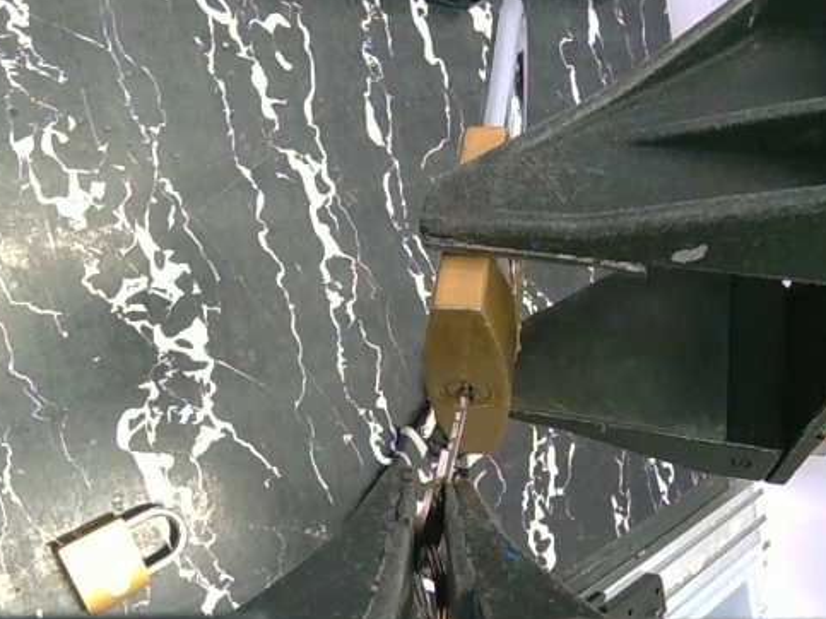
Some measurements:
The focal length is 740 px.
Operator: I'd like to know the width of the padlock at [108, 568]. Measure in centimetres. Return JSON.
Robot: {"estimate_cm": 4.0}
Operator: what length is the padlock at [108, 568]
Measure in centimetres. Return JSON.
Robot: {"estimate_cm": 5.7}
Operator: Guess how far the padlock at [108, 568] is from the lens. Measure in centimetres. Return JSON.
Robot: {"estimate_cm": 34.4}
